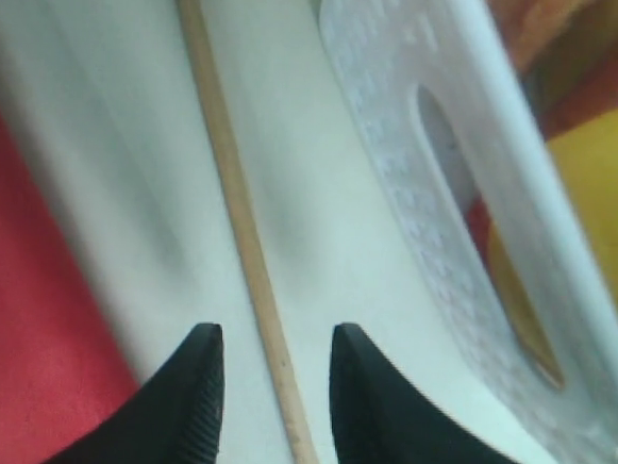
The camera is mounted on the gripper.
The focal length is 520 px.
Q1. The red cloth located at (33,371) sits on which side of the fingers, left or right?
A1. Pretty sure it's left.

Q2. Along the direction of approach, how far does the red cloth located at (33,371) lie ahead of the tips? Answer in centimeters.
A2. That'd be 0.8 cm.

